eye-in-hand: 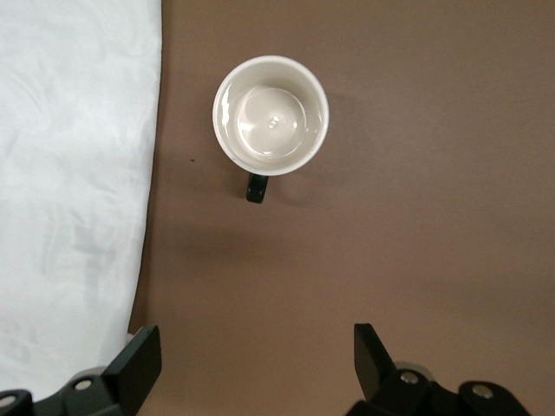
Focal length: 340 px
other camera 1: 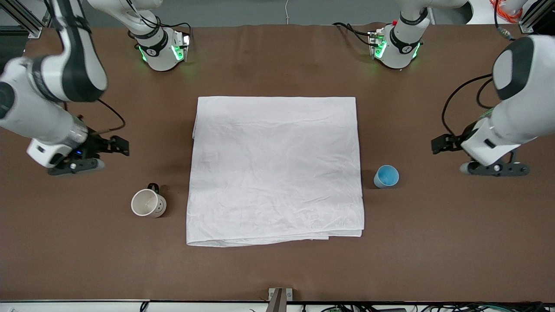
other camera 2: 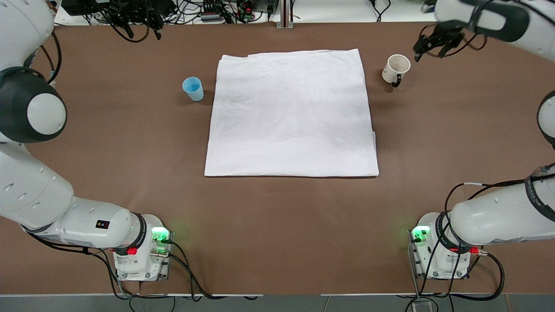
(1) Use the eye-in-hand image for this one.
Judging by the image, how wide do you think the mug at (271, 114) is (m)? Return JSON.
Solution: {"value_m": 0.10}
